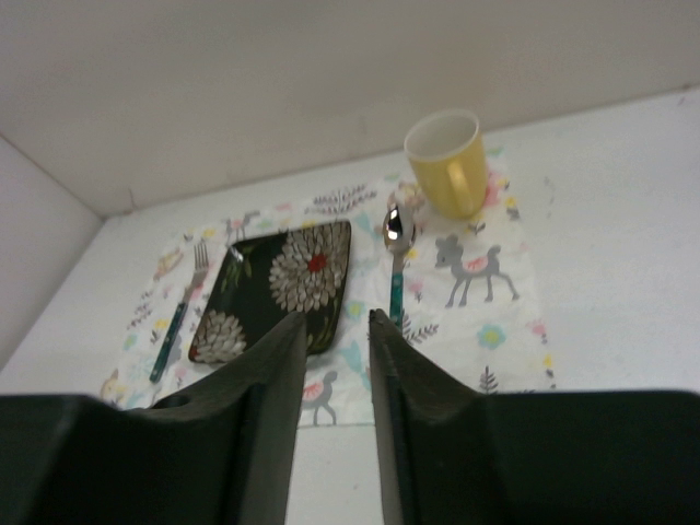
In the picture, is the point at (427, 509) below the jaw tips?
yes
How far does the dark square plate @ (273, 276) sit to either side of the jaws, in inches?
left: 3.7 inches
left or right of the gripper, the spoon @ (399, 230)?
right
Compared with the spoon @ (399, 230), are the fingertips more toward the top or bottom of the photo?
bottom
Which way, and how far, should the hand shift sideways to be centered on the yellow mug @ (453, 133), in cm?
right: 11.9 centimeters
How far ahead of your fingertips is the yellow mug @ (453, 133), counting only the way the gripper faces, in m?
approximately 0.338 meters
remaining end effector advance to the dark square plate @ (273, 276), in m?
approximately 0.269 meters
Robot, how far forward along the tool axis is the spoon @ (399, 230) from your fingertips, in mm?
approximately 274 millimeters
